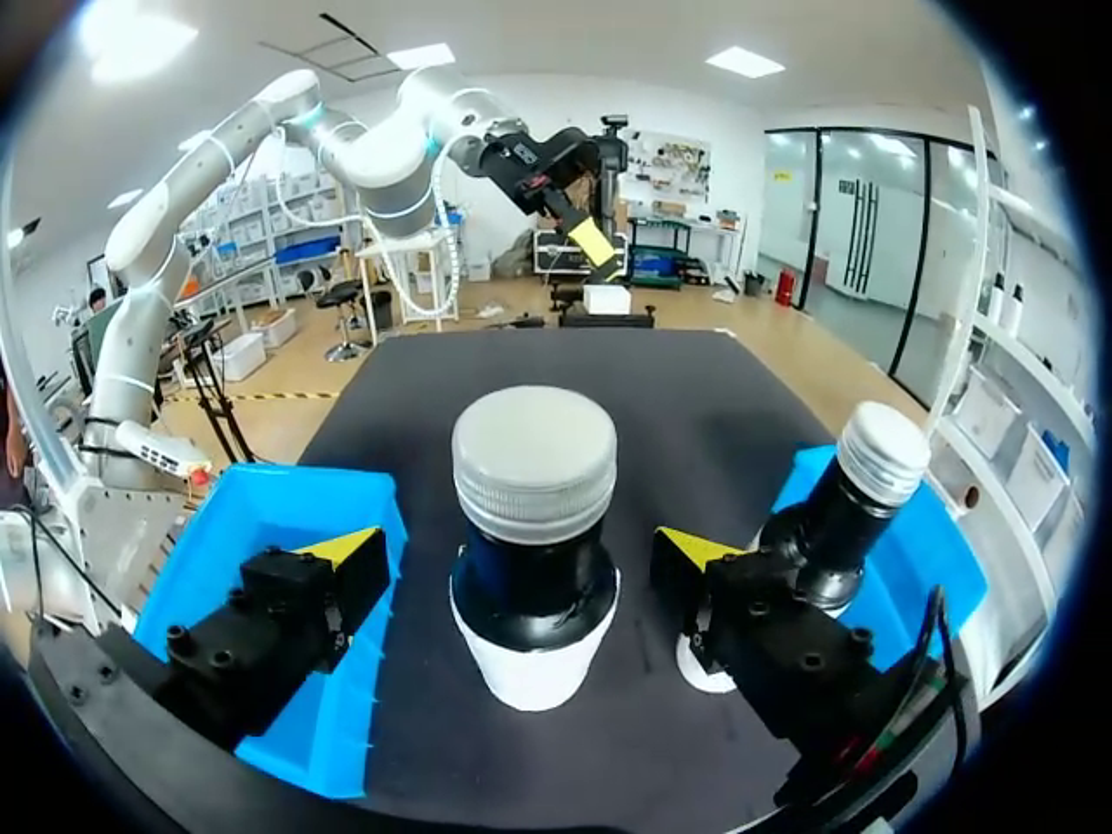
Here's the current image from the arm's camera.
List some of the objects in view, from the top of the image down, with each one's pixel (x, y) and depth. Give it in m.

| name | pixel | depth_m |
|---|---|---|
| blue plastic bin | [318, 247] | 3.142 |
| white storage box | [476, 271] | 3.766 |
| red fire extinguisher | [786, 280] | 3.304 |
| black stool | [343, 294] | 2.079 |
| white storage box | [598, 299] | 2.378 |
| white storage box | [277, 332] | 2.365 |
| white storage box | [245, 353] | 1.992 |

